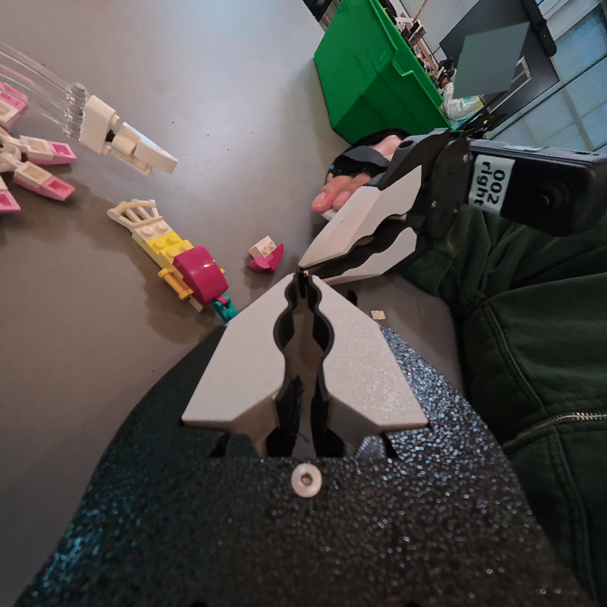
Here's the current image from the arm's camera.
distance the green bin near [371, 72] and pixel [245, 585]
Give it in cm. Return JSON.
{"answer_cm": 41.6}
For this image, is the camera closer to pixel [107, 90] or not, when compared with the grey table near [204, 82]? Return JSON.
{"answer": true}
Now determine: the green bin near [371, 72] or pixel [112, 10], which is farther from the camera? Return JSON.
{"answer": "green bin near [371, 72]"}
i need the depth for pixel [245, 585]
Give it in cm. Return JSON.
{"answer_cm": 3.8}
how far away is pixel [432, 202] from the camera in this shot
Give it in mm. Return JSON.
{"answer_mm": 185}
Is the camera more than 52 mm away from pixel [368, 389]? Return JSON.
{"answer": true}
